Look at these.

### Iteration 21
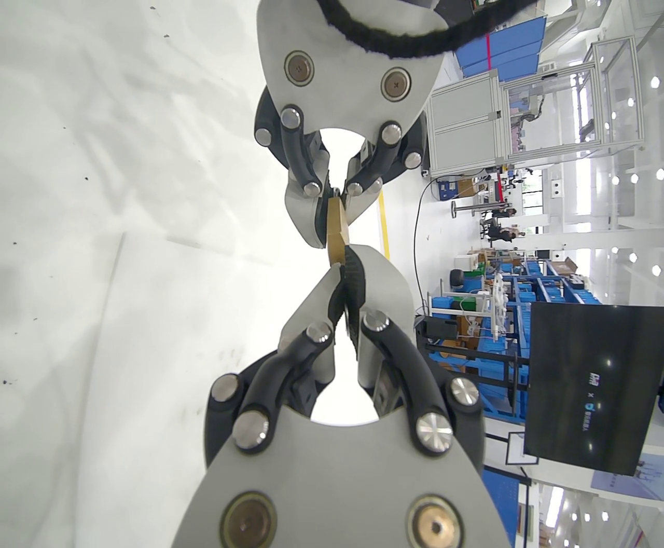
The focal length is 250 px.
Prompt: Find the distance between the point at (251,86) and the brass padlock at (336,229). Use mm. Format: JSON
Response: {"answer_mm": 229}

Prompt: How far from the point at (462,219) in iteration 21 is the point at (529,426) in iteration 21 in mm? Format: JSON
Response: {"answer_mm": 3809}


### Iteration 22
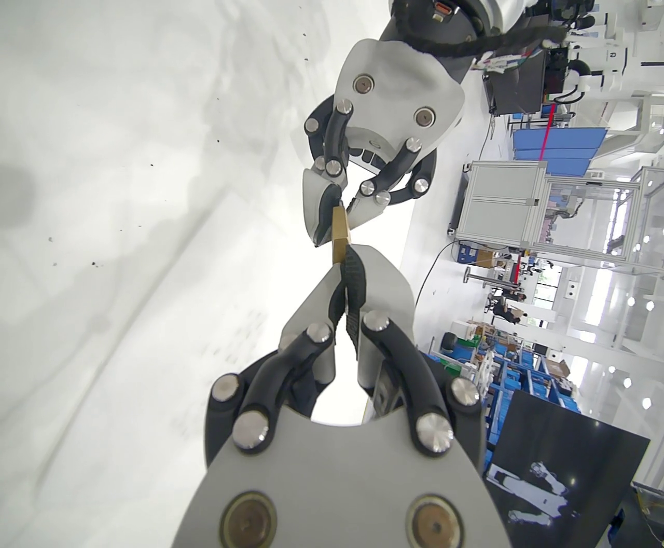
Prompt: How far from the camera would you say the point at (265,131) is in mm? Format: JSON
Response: {"answer_mm": 244}

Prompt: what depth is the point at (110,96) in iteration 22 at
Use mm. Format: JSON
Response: {"answer_mm": 152}


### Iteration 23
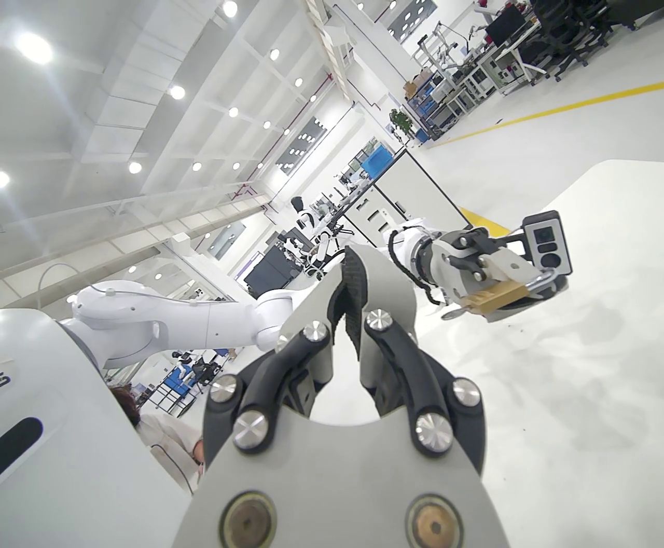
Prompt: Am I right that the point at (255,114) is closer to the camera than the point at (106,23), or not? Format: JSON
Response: {"answer": false}

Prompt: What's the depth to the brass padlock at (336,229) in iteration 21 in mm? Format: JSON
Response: {"answer_mm": 145}


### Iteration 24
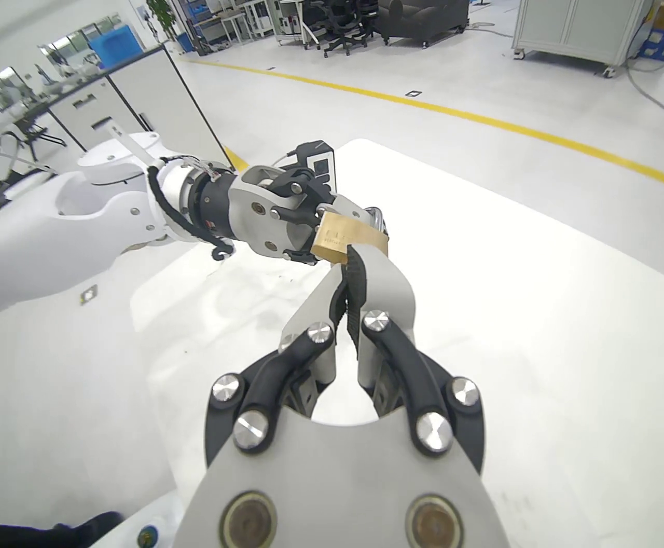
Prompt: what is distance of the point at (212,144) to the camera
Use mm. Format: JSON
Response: {"answer_mm": 1786}


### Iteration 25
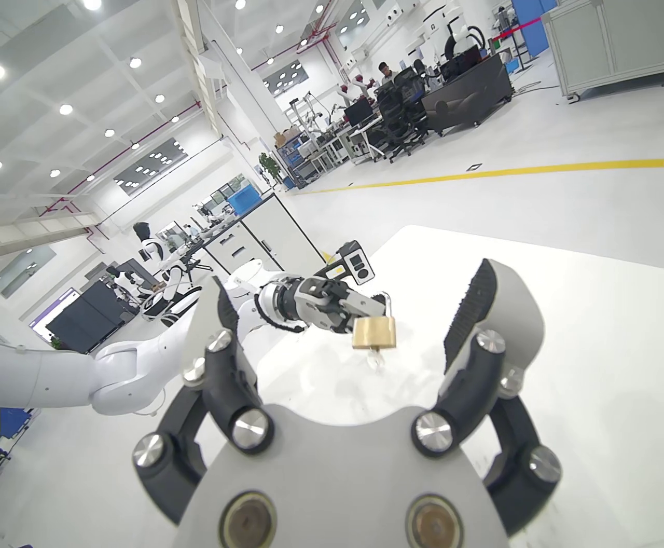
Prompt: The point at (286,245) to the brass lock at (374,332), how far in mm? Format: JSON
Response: {"answer_mm": 2036}

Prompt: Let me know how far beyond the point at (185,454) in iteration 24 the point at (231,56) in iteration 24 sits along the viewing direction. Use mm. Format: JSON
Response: {"answer_mm": 4181}

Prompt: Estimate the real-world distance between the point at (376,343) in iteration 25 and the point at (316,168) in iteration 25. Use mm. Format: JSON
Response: {"answer_mm": 6421}

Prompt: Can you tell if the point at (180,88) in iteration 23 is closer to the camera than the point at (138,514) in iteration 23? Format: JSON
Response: {"answer": false}

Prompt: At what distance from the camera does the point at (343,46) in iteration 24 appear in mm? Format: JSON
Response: {"answer_mm": 3469}

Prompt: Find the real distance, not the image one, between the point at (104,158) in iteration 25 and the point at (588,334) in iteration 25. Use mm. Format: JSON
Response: {"answer_mm": 8187}

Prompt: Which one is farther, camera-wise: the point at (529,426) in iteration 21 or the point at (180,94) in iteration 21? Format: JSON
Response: {"answer": "point at (529,426) in iteration 21"}

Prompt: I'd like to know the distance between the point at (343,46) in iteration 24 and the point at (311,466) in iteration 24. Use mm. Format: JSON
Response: {"answer_mm": 4700}

